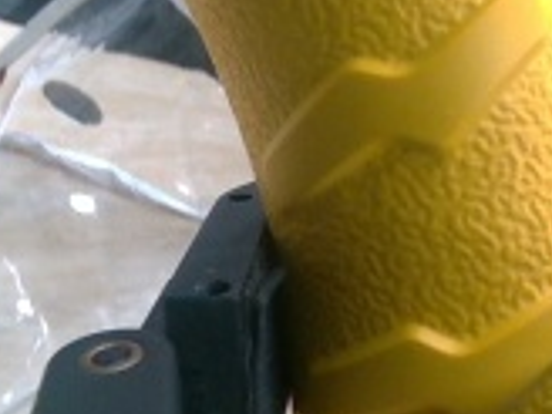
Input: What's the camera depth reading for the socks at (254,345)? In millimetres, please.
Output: Socks not found
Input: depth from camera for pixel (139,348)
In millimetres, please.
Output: 77mm
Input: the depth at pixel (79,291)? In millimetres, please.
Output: 448mm
